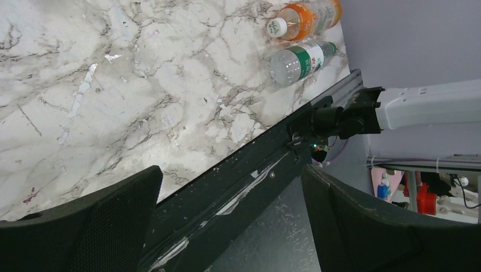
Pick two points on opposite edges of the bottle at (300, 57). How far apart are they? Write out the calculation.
Real size: about 5.4 cm
Edges: (295, 46), (309, 74)
Apparent size = sqrt((309 - 295)^2 + (74 - 46)^2) = 31 px
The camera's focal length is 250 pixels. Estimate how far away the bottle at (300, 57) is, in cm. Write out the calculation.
Distance from the camera = focal length * real size / apparent size = 250 * 5.4 / 31 = 43.5 cm
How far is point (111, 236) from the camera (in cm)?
9.1
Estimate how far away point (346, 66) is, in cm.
69.2
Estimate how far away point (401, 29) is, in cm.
62.5
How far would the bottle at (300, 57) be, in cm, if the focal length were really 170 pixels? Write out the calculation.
Distance from the camera = focal length * real size / apparent size = 170 * 5.4 / 31 = 29.6 cm
